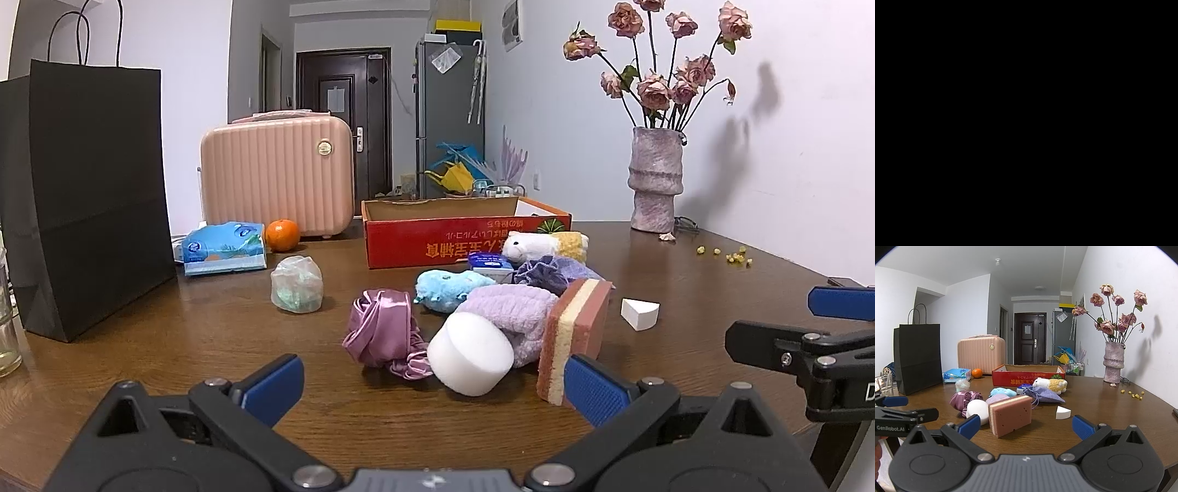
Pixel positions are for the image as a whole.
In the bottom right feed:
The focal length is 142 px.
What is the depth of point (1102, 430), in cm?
7.7
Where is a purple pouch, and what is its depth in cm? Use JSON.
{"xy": [1044, 395], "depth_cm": 44.5}
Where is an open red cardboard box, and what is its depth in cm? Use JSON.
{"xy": [1028, 377], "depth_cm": 61.8}
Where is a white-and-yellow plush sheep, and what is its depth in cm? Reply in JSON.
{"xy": [1050, 384], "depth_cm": 51.7}
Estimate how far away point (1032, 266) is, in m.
2.292
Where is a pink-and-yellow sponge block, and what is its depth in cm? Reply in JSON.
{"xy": [1011, 415], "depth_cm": 29.2}
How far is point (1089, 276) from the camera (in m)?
1.529
